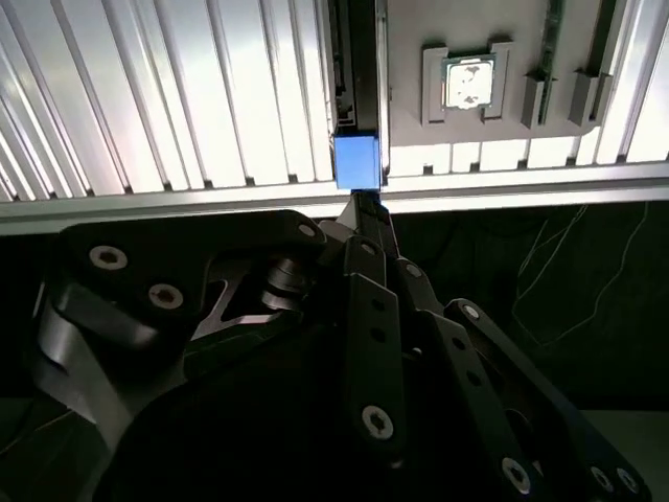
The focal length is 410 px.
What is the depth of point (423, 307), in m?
0.113
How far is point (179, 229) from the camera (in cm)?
9.0
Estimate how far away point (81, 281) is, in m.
0.068
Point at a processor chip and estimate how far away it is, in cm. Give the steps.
Pixel: (467, 83)
Edge pixels: (468, 59), (468, 108)
Span in the image = 108 - 59 = 49 px
Real span ≈ 3.4 cm
Distance from the camera = focal length · real span / span in the image = 410 · 3.4 / 49 = 28.4 cm
